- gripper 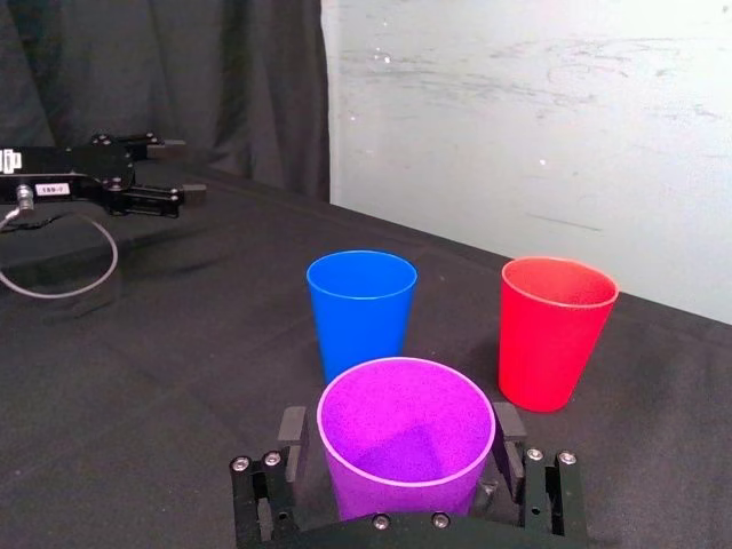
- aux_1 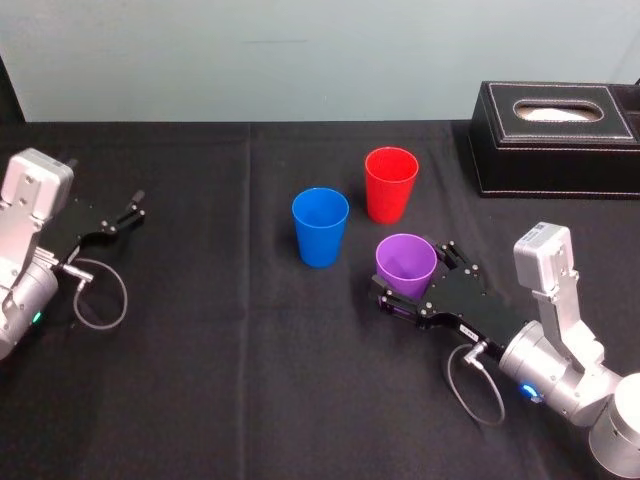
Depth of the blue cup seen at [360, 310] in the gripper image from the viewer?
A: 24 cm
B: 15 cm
A
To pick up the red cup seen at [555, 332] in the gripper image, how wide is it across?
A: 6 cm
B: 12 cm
A
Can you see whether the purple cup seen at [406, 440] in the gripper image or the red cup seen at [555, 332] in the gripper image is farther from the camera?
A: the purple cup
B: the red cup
B
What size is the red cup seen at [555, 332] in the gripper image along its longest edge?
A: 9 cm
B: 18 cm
A
